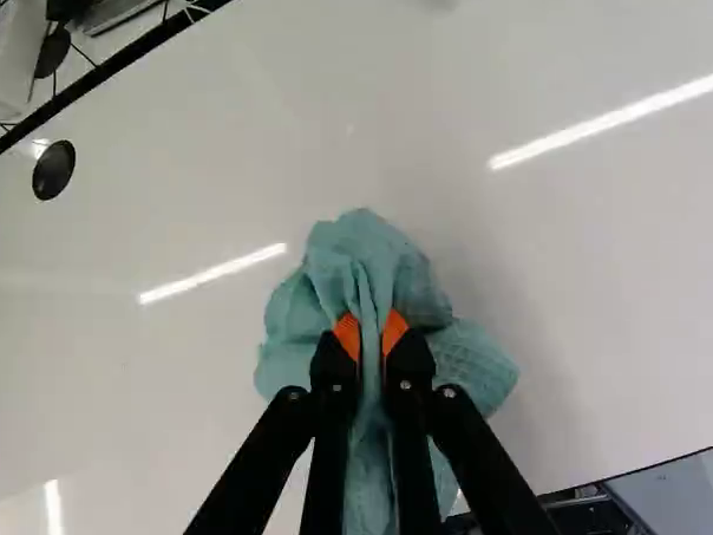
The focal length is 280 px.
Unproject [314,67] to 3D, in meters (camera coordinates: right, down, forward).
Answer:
(-0.045, -0.216, 0.309)

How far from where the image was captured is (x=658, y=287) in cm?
19.5

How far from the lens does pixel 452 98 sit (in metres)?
0.263

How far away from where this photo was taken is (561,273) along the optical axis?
0.704ft

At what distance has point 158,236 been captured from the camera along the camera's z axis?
313mm

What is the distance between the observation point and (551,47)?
0.805 feet

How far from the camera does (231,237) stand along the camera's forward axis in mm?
293

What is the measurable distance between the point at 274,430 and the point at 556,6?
0.402 metres

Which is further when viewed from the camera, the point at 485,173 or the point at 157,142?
the point at 157,142

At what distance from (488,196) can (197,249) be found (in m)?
0.287

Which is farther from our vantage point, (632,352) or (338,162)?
(338,162)

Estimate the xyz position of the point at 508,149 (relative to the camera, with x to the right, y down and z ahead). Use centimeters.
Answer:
(13.3, -10.3, 24.2)

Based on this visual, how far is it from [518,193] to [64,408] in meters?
0.517

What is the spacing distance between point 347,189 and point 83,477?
40.7cm

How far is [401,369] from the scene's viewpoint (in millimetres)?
116

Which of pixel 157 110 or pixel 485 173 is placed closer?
pixel 485 173

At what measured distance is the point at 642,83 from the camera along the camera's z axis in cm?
22.0
